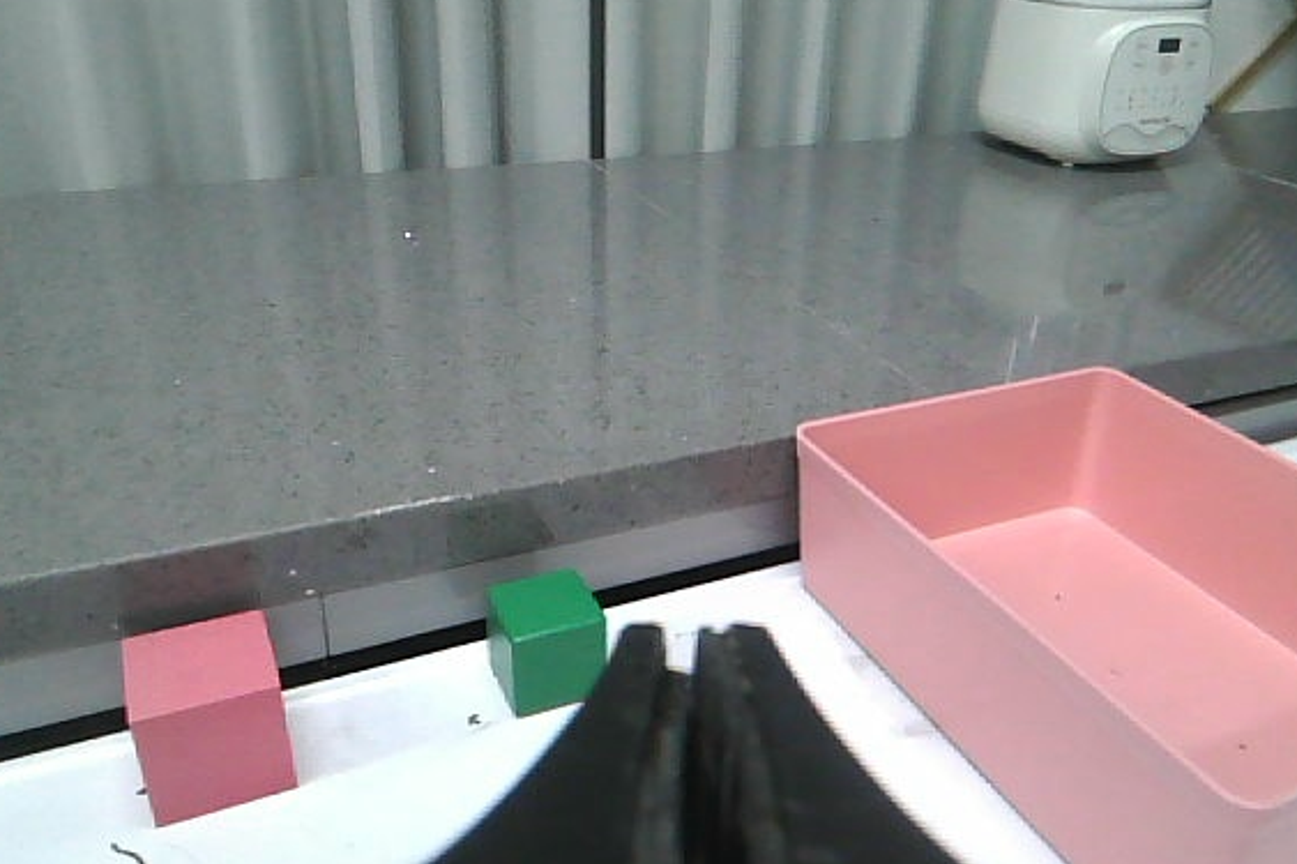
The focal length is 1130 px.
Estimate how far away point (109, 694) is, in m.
0.539
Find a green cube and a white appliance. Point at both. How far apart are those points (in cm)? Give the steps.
Green cube: pixel (544, 637), depth ≈ 54.4 cm
White appliance: pixel (1106, 54), depth ≈ 115.0 cm
Gap in the image plane ≈ 68.7 cm
Depth gap = 115.0 - 54.4 = 60.6 cm
Distance = √(gap in the image plane² + depth gap²) = √(68.7² + 60.6²) = 91.6 cm
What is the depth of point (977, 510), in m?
0.718
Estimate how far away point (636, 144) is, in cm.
120.9
